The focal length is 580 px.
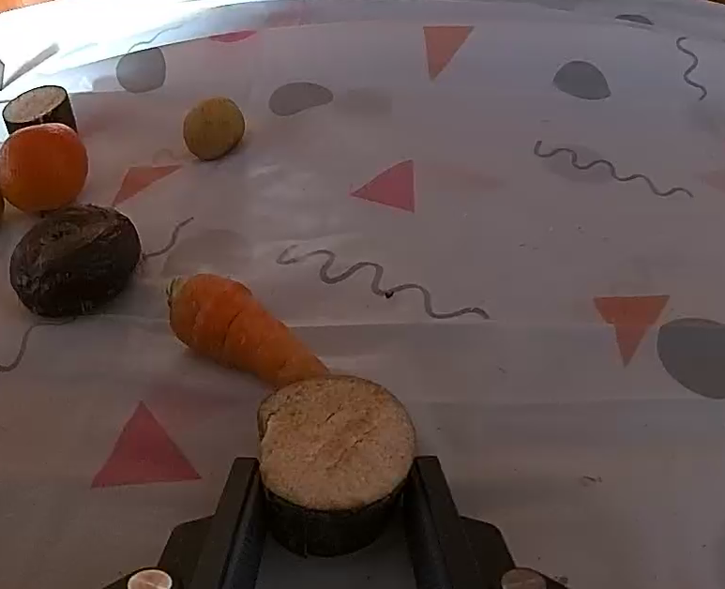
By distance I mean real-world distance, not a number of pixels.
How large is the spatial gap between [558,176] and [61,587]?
0.683 feet

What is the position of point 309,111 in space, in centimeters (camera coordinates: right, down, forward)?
(-2.3, -8.3, 25.2)

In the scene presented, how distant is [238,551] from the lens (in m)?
0.085

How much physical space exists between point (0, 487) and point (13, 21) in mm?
443

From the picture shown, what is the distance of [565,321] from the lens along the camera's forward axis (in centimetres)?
15.5

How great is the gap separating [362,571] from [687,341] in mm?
110

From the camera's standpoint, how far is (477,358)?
0.147 metres

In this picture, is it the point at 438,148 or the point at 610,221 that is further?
the point at 438,148

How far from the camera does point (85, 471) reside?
0.408ft

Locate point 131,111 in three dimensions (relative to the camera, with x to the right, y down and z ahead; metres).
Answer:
(-0.117, -0.095, 0.270)

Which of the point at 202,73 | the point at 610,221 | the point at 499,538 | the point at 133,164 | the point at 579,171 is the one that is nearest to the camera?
the point at 499,538

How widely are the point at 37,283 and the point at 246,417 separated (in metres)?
0.080

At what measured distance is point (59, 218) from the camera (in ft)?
0.556

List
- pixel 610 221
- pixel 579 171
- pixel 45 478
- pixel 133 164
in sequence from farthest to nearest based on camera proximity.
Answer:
pixel 133 164, pixel 579 171, pixel 610 221, pixel 45 478

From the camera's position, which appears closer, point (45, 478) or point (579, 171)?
point (45, 478)

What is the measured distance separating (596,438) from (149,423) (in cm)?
10.9

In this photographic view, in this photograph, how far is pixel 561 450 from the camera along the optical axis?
125mm

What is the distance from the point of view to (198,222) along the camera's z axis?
19.8cm

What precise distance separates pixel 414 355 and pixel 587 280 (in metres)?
0.062

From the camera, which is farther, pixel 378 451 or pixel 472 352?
pixel 472 352

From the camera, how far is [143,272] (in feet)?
0.590

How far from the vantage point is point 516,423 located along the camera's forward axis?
5.17 inches

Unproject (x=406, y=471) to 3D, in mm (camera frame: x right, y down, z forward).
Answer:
(8, 33, 105)
